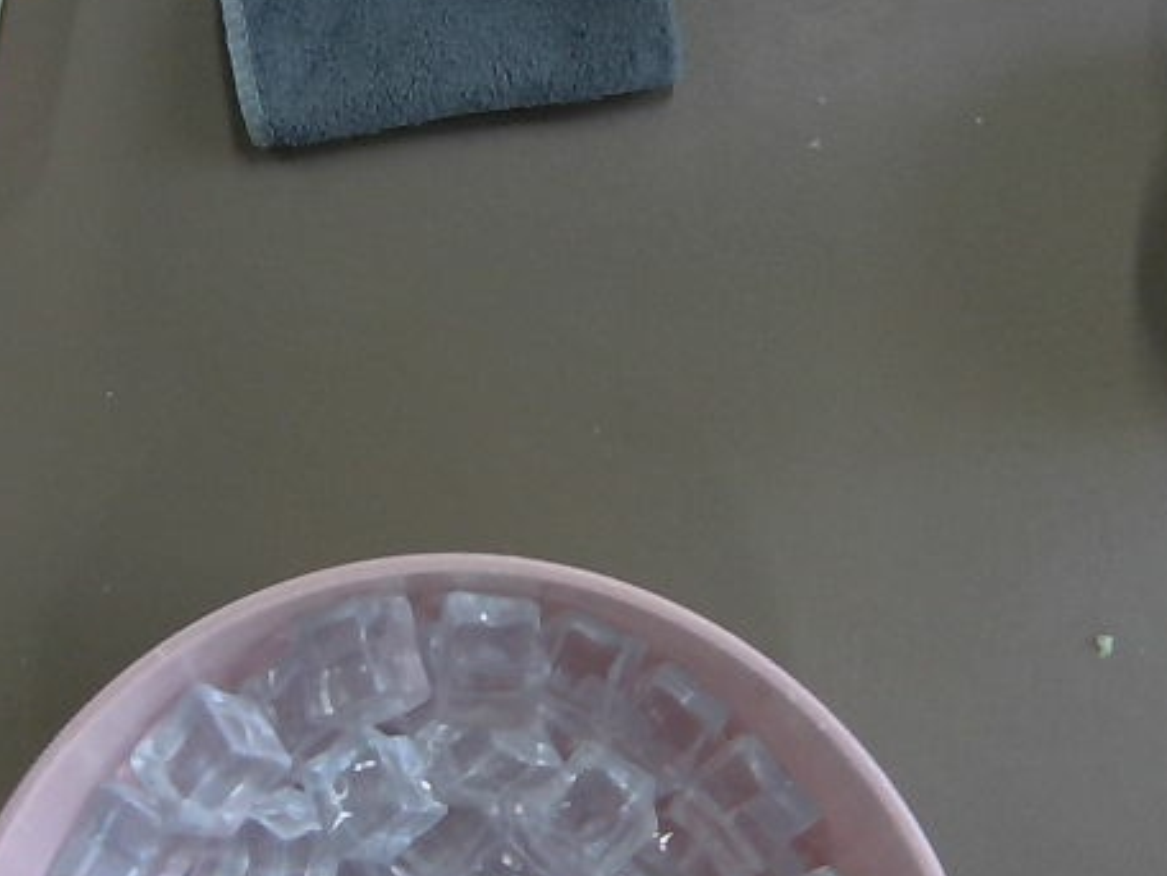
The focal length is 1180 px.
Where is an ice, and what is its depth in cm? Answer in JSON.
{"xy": [211, 759], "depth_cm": 25.8}
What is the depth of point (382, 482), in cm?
32.7
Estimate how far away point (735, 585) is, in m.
0.324
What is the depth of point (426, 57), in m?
0.323
